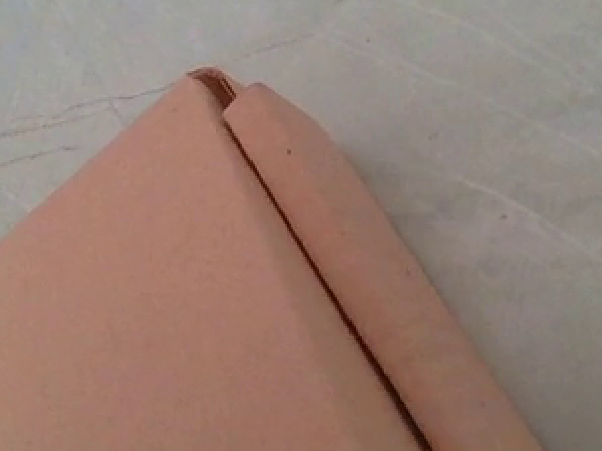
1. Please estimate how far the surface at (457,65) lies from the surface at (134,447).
8.8 cm
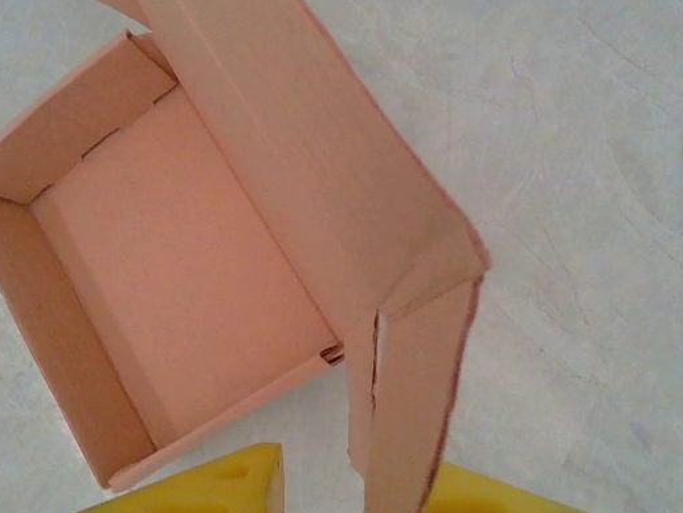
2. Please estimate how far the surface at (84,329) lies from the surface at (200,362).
5.6 cm
